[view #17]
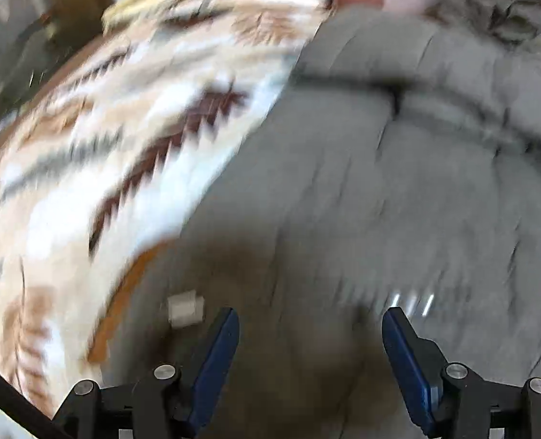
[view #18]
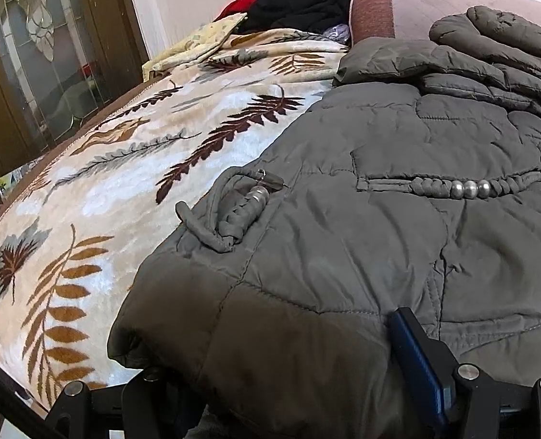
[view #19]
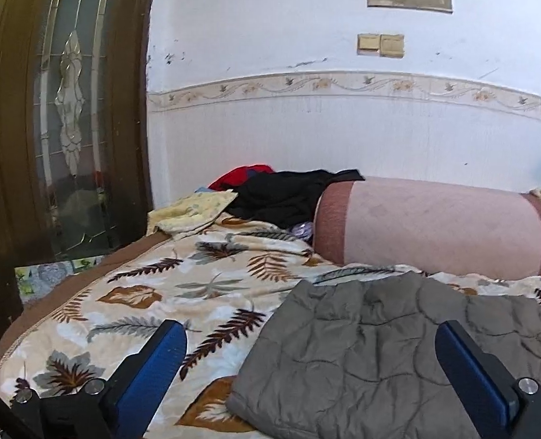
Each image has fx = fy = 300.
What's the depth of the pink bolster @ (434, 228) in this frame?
approx. 737 mm
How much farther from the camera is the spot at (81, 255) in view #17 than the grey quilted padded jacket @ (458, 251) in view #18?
95 mm
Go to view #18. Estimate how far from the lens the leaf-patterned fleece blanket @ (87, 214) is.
approx. 260 mm
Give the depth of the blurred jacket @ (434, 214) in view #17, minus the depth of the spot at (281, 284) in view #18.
59 mm
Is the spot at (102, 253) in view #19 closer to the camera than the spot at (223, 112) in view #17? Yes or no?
no
